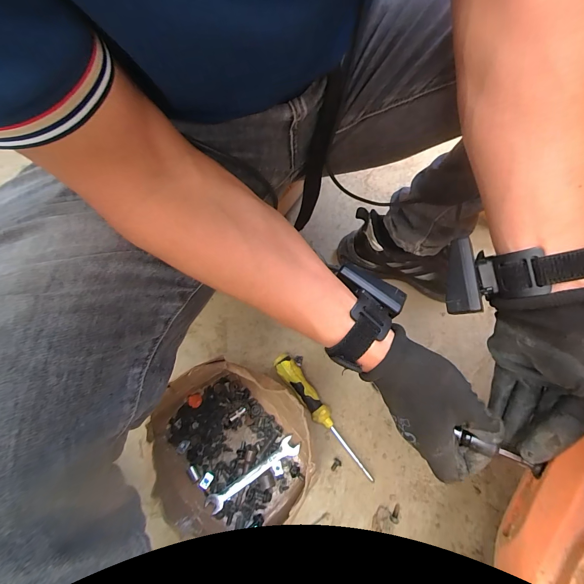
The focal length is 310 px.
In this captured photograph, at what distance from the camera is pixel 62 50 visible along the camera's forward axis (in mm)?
137

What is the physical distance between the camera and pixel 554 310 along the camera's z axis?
224 mm

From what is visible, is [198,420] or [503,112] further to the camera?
[198,420]

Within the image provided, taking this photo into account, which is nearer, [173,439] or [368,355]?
[368,355]

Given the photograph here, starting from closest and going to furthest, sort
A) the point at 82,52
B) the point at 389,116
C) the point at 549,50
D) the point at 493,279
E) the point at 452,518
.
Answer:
1. the point at 82,52
2. the point at 549,50
3. the point at 493,279
4. the point at 389,116
5. the point at 452,518

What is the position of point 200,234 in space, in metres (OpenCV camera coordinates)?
(-0.063, -0.039, 0.210)

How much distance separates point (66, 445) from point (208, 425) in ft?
0.875

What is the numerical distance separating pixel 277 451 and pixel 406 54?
1.536 ft

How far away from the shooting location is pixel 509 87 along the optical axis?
201 mm

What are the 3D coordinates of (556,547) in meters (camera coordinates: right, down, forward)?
(0.179, 0.172, 0.207)

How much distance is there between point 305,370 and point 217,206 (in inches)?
12.89

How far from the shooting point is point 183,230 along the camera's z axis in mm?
207

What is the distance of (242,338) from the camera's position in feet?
1.646

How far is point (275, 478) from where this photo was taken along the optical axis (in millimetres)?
404

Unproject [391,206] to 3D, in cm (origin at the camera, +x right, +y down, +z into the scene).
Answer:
(15.0, -12.8, 46.1)

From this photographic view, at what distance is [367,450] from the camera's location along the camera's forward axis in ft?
1.418

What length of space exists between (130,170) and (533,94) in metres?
0.257

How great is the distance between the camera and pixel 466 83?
0.219 metres

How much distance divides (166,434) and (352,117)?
1.484ft

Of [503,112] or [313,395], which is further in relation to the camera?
[313,395]

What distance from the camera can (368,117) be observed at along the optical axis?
1.036 ft

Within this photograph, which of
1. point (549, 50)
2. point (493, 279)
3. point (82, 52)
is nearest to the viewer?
point (82, 52)

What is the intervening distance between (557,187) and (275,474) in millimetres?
423
